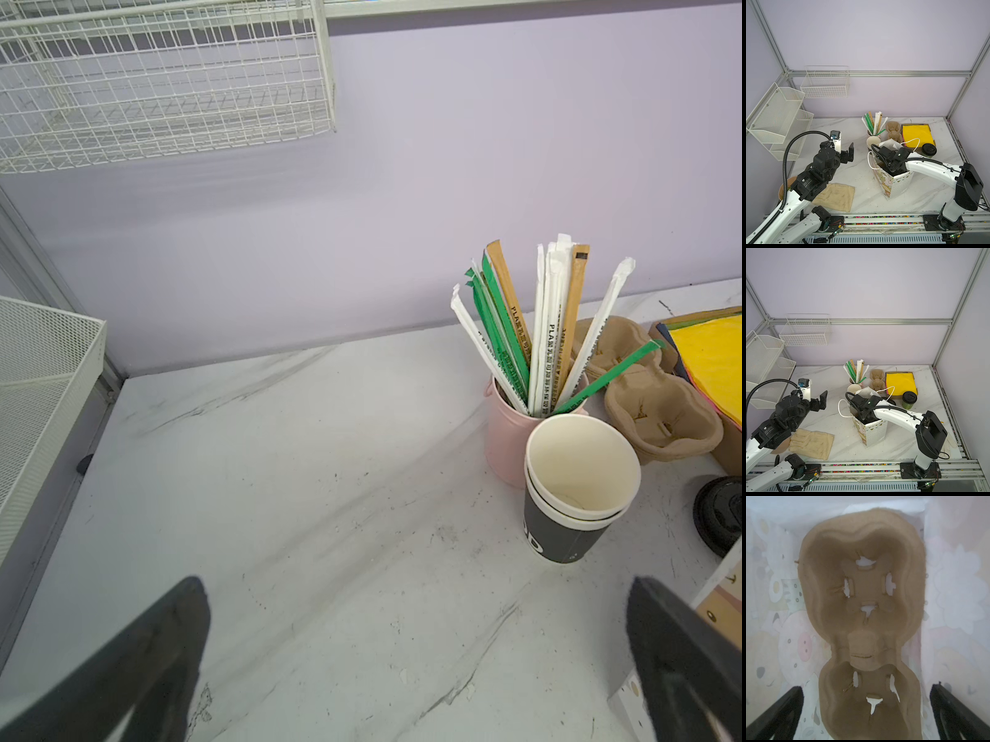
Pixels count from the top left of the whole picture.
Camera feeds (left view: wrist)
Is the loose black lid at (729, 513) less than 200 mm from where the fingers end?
no

